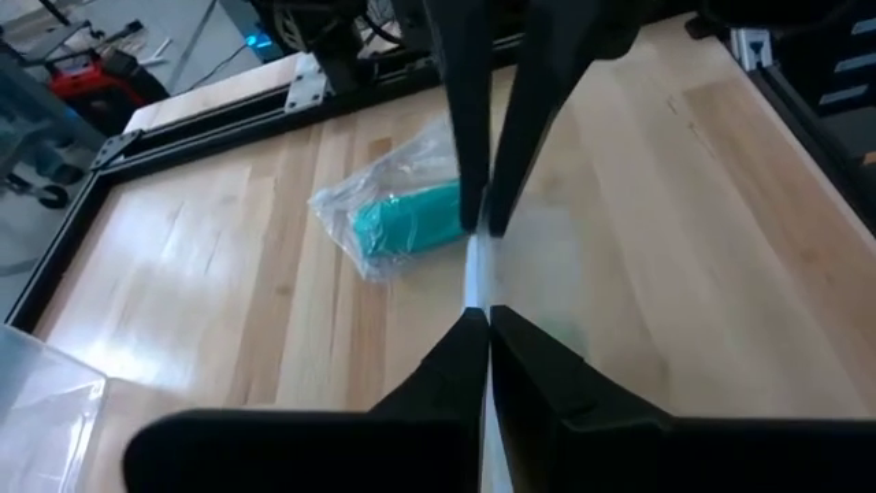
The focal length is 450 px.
Follow the gripper's pointing line: does it get within 3 cm of the plastic bag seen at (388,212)? Write 1 for yes and 0 for no.
0
Question for the scene: gripper goes 50 cm ahead in its facing direction — is the plastic bag still beyond it? Write 1 for yes and 0 for no.
0
